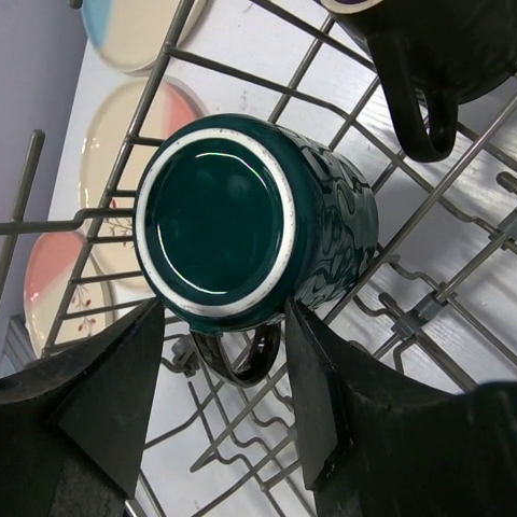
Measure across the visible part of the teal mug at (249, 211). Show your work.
Physical size ≈ 7.1 cm
Edges: (212, 115), (284, 301)
Size in the image = √((284 - 212)² + (301 - 115)²) = 199 px
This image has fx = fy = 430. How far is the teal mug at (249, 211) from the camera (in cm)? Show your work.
Distance = focal length · physical size / size in the image = 430 · 7.1 / 199 = 15.3 cm
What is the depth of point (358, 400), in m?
0.07
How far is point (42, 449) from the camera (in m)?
0.06
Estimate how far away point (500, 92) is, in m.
0.22
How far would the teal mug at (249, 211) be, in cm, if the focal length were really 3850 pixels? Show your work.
Distance = focal length · physical size / size in the image = 3850 · 7.1 / 199 = 137.4 cm
